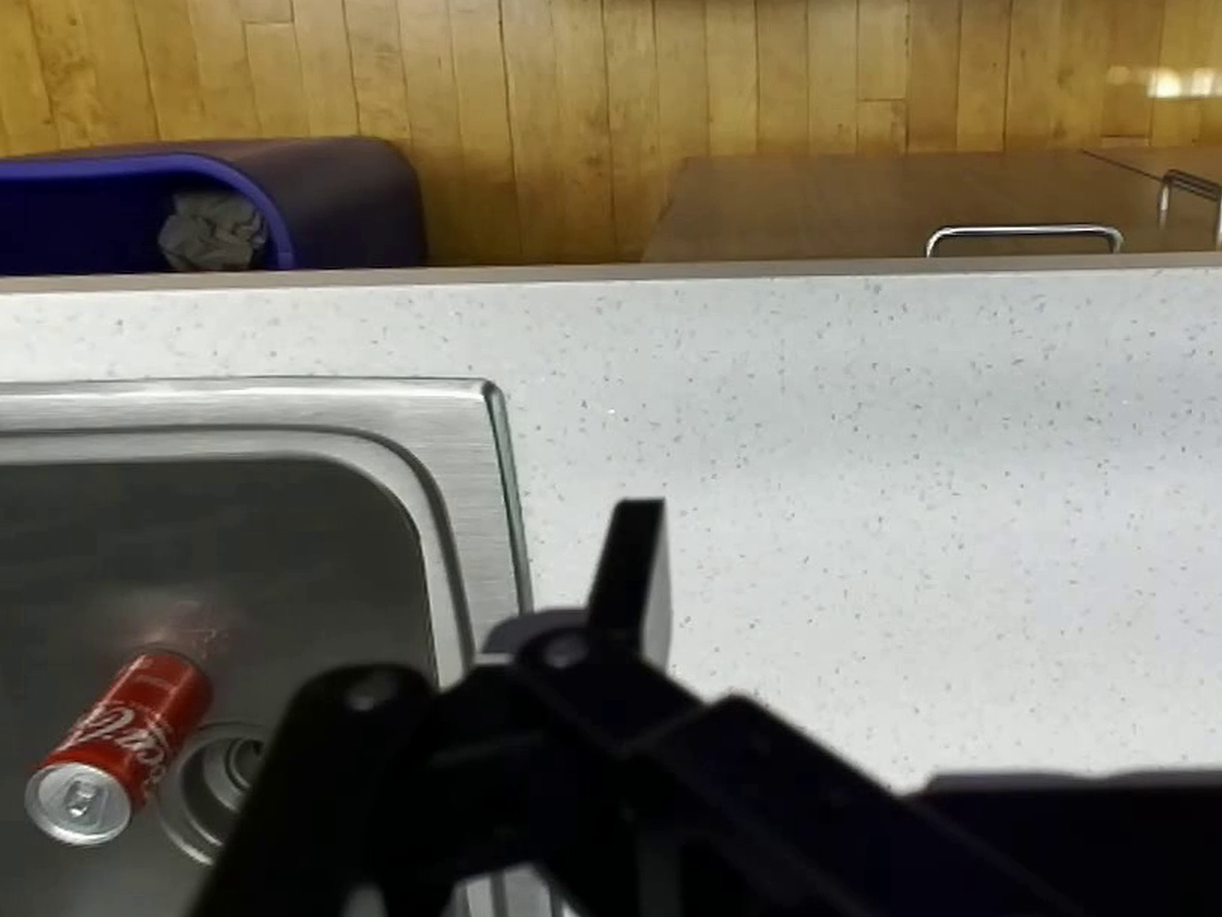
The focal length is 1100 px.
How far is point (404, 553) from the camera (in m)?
0.603
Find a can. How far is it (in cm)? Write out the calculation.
Pixel: (94, 782)
Edges: (83, 716), (160, 781)
Apparent size = √((160 − 83)² + (781 − 716)²) = 101 px
Real size ≈ 5.7 cm
Depth = focal length × real size ÷ apparent size = 1100 × 5.7 ÷ 101 = 62.1 cm
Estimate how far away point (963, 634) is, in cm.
55.4
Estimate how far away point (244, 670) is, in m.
0.657
